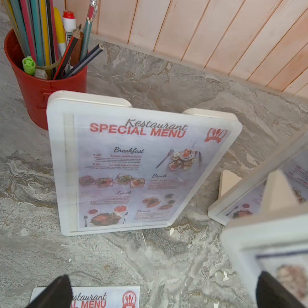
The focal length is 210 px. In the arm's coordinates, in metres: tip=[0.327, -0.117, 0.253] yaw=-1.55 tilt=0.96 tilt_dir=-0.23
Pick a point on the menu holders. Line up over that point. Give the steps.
Menu holders: at (137, 171)
Where the gripper would land: (106, 274)
Offset right in the picture ≈ 0.006 m
Offset up in the picture ≈ 0.091 m
Picture right, in the arm's axes = (cos(yaw), sin(yaw)) = (cos(-1.55), sin(-1.55)) = (0.021, -1.000)
Picture up, in the arm's axes = (-sin(yaw), cos(yaw)) = (1.000, 0.021)
Move = offset right · picture right + offset up · picture up = 0.006 · (0.021, -1.000) + 0.091 · (1.000, 0.021) = (0.091, -0.004) m
New position = tip + move = (0.327, -0.117) + (0.091, -0.004) = (0.418, -0.121) m
Length of the move = √(0.091² + (-0.004)²) = 0.091 m
Lined up before moving (within 0.02 m)? 0.091 ≥ 0.02, so no
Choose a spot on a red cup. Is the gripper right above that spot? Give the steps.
Red cup: at (37, 94)
Where the gripper would land: (106, 274)
Offset right in the picture ≈ -0.116 m
Offset up in the picture ≈ 0.192 m
Picture right, in the arm's axes = (cos(yaw), sin(yaw)) = (cos(-1.55), sin(-1.55)) = (0.021, -1.000)
Picture up, in the arm's axes = (-sin(yaw), cos(yaw)) = (1.000, 0.021)
Move = offset right · picture right + offset up · picture up = -0.116 · (0.021, -1.000) + 0.192 · (1.000, 0.021) = (0.190, 0.120) m
New position = tip + move = (0.327, -0.117) + (0.190, 0.120) = (0.517, 0.003) m
Length of the move = √(0.190² + 0.120²) = 0.225 m
Lined up (within 0.02 m)? 0.225 ≥ 0.02, so no
